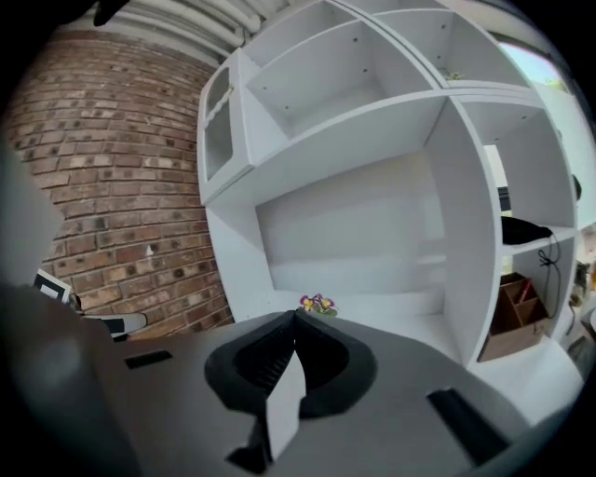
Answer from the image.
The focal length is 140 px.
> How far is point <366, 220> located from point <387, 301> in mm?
290 mm
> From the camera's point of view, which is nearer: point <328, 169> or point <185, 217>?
point <328, 169>
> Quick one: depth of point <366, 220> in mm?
485 mm
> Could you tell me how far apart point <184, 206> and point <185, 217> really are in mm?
48 mm
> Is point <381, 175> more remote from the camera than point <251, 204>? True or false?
false
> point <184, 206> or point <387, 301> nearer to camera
point <387, 301>
